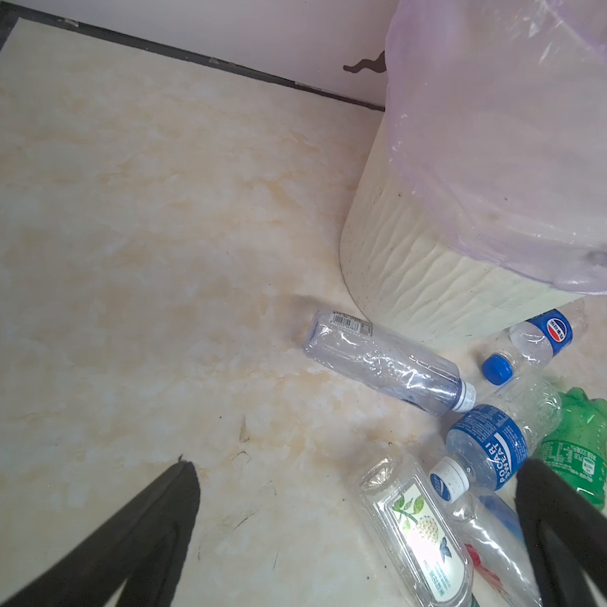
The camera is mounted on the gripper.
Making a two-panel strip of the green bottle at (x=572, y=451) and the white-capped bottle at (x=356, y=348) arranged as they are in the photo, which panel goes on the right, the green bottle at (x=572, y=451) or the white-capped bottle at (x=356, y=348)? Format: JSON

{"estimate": "the green bottle"}

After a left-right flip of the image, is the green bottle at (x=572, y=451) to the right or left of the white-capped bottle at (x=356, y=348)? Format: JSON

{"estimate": "left"}

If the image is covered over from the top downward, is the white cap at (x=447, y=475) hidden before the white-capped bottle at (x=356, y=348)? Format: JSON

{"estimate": "no"}

